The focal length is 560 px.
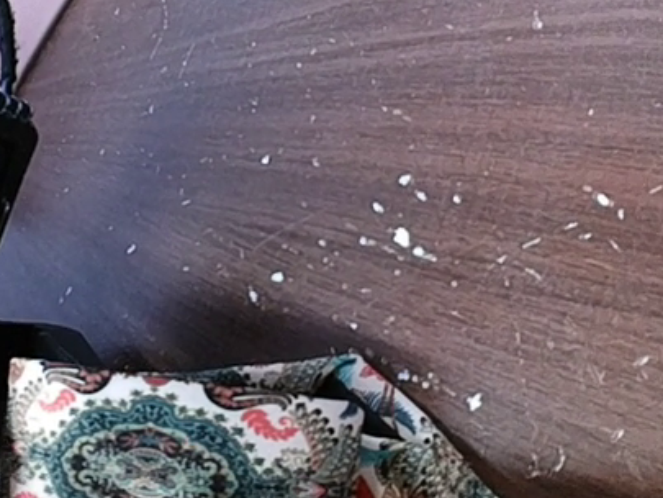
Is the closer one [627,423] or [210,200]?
[627,423]

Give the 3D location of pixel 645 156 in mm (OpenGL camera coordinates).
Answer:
(67, 19, -104)

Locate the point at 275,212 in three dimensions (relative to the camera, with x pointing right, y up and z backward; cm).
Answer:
(-1.7, 1.1, -16.6)

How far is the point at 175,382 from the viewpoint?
100mm

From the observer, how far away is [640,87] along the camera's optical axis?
108 mm

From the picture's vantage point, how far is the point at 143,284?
19.6cm

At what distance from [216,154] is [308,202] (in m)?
0.05

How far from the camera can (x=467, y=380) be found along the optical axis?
0.374 ft

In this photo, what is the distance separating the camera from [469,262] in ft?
0.40

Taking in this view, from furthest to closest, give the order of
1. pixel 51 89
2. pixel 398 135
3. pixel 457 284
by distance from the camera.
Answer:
pixel 51 89
pixel 398 135
pixel 457 284

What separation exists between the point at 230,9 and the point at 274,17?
0.04 m

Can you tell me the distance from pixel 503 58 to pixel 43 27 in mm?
412

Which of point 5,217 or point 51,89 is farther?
point 51,89

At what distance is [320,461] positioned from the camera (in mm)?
94

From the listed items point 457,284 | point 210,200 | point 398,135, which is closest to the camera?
point 457,284

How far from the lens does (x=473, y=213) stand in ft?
0.41

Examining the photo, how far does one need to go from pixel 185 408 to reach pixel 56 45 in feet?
1.29

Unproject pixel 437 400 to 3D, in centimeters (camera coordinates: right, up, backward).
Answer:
(2.3, -3.3, -11.7)

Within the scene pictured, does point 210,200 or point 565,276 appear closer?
point 565,276

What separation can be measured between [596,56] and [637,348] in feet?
0.22

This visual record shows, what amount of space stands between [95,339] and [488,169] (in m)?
0.16

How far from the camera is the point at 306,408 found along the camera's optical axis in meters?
0.10

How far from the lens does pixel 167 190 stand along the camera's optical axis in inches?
8.12
